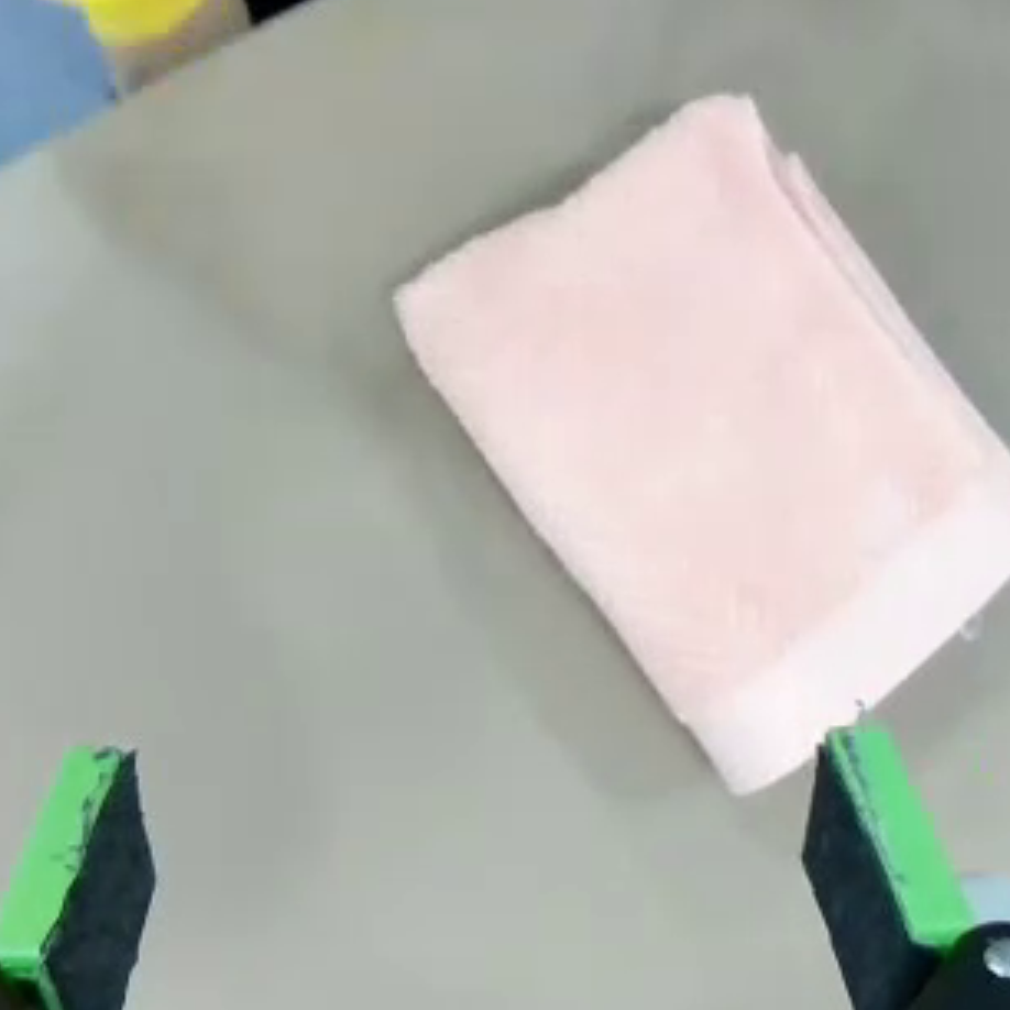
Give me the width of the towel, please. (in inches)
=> 9.8
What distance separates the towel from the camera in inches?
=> 19.6
